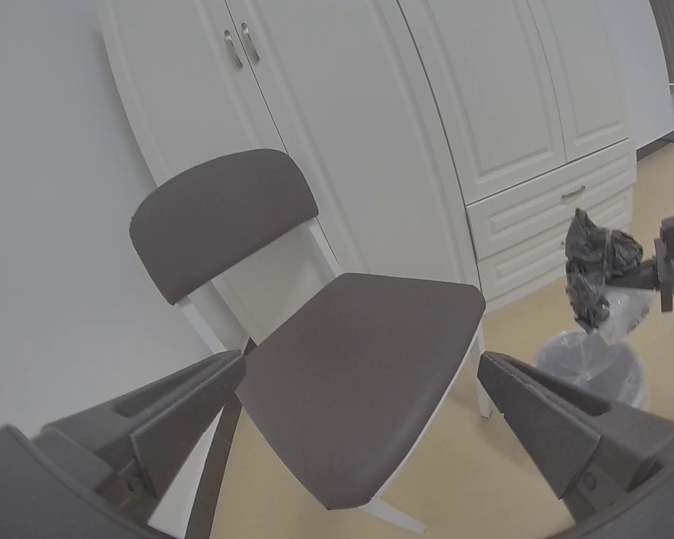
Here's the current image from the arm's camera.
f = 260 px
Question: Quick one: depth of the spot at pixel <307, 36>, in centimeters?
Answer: Somewhere near 45.9 centimeters.

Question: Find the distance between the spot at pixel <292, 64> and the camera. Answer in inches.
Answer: 19.5 inches from the camera.

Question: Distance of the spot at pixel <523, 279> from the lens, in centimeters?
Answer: I'd estimate 78.6 centimeters.

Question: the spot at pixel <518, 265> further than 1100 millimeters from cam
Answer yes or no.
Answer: No.

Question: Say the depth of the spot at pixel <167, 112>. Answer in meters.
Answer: Maybe 0.542 meters.

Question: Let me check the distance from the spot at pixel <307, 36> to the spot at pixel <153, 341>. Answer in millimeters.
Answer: The distance is about 967 millimeters.

